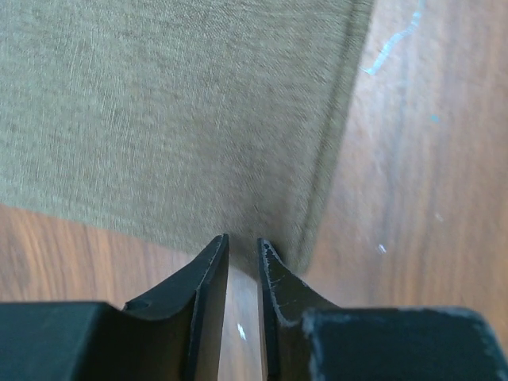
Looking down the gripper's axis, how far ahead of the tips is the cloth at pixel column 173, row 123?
roughly 1.9 inches
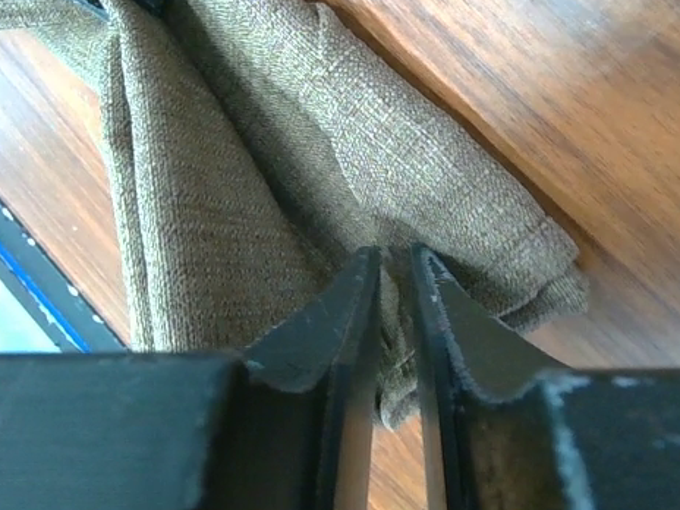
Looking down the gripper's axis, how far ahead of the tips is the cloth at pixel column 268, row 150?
roughly 1.1 inches
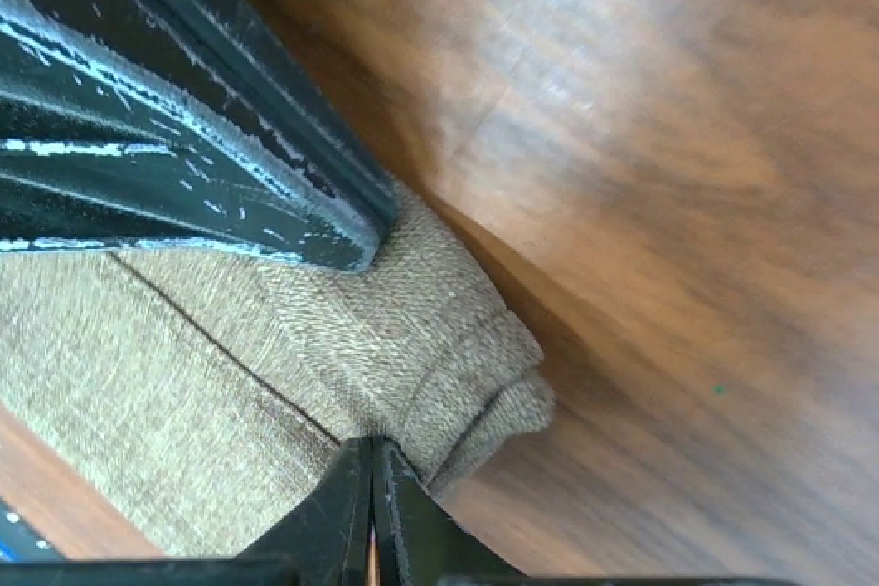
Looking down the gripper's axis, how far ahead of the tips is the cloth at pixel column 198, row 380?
roughly 1.0 inches
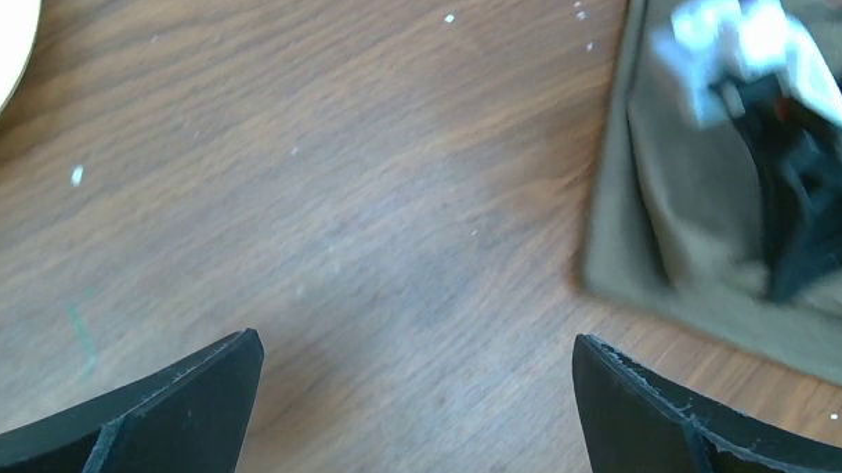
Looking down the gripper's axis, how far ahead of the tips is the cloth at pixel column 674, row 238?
roughly 5.0 inches
